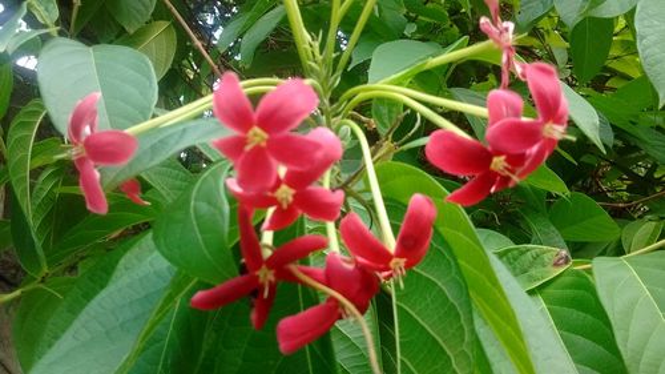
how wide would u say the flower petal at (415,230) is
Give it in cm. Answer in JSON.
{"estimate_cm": 0.9}
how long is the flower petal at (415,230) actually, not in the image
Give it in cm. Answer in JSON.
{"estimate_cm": 2.1}
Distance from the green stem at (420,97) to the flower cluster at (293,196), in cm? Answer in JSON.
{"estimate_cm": 9.1}
